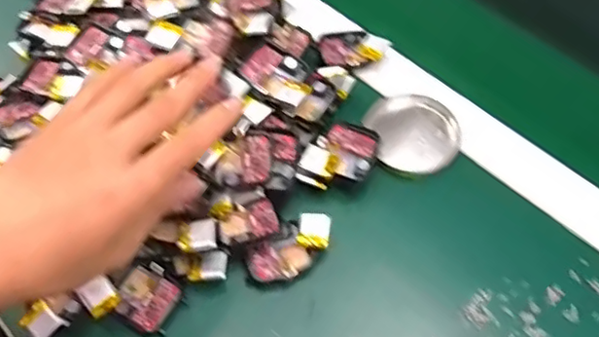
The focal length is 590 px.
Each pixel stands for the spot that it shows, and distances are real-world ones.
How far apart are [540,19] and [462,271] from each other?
1.637 ft

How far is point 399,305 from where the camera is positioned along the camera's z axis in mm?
363

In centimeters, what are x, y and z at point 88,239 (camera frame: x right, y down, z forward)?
(-10.2, 3.4, 28.4)

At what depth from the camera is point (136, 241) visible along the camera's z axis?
12.05 inches

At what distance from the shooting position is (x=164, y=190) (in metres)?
0.306

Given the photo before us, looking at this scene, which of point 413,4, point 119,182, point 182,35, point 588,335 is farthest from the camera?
point 413,4

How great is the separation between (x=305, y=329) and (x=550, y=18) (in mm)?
578

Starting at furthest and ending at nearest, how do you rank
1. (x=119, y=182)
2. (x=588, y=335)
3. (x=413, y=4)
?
1. (x=413, y=4)
2. (x=588, y=335)
3. (x=119, y=182)

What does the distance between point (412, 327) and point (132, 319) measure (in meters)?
0.169

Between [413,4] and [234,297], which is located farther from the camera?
[413,4]

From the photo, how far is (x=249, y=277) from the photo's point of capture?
14.50 inches

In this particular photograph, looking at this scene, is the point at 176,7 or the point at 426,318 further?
the point at 176,7

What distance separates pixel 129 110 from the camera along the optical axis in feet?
1.023

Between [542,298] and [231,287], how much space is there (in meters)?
0.190

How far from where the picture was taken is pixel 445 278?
1.215 feet

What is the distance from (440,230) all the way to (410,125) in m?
0.080

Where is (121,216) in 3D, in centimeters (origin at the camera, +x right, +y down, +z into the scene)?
(-8.7, 2.4, 28.9)

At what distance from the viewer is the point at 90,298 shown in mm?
355

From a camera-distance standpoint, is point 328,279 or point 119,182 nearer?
point 119,182

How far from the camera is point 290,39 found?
44.3 cm

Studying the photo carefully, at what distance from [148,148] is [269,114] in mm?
126

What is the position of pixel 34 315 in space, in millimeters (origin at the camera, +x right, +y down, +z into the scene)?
(-157, 87, 351)

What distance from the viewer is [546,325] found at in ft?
1.156
